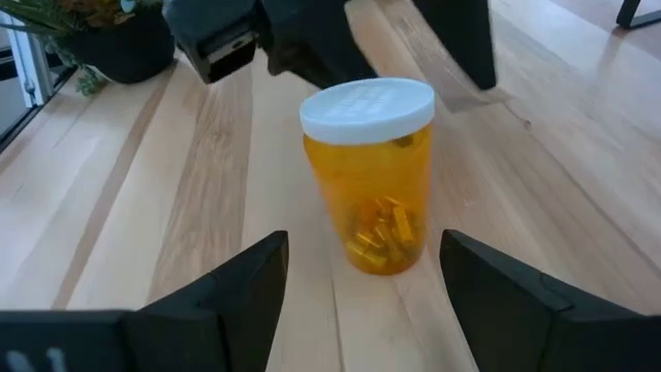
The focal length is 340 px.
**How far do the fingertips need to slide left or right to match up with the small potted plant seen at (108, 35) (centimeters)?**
Left: 21.1 cm

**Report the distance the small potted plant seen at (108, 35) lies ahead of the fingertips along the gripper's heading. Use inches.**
8.9 in

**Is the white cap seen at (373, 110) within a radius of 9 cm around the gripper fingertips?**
Yes

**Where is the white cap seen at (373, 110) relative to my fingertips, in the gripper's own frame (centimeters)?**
Right: 0.1 cm, up: 4.2 cm and forward: 1.0 cm

